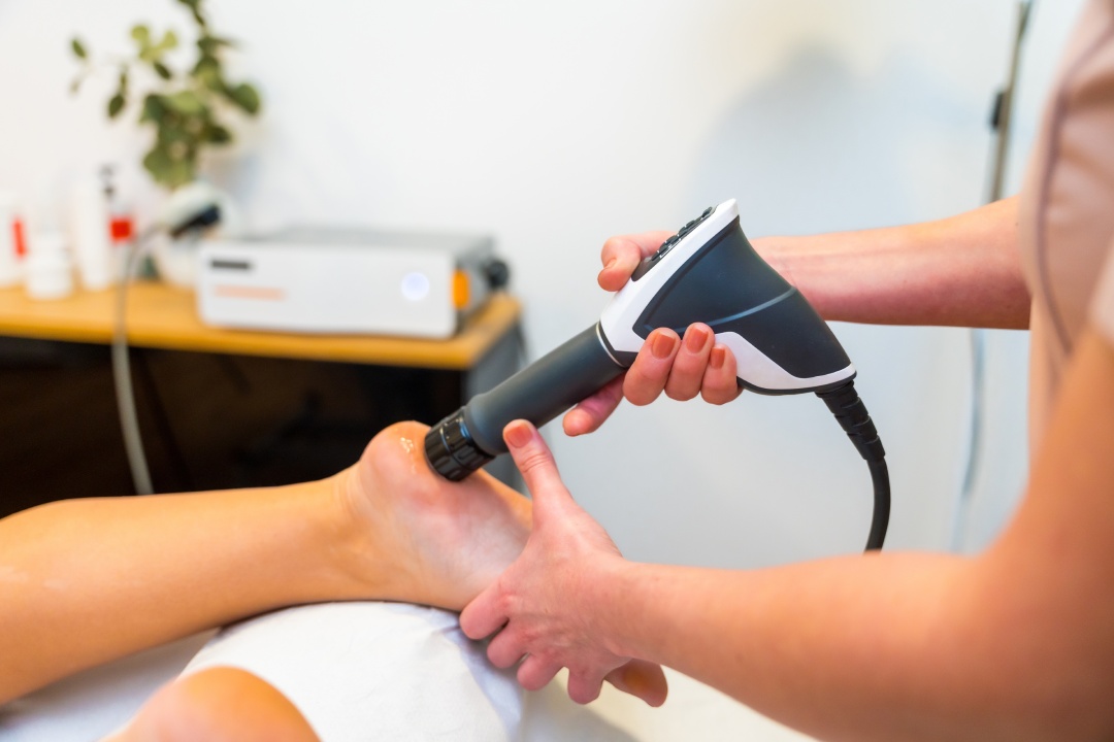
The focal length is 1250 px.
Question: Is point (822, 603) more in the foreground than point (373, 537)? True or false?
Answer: true

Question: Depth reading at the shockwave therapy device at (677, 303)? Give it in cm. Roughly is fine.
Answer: around 75 centimeters

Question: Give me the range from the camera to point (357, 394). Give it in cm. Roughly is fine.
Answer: around 111 centimeters

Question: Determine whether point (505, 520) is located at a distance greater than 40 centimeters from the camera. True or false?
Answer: true

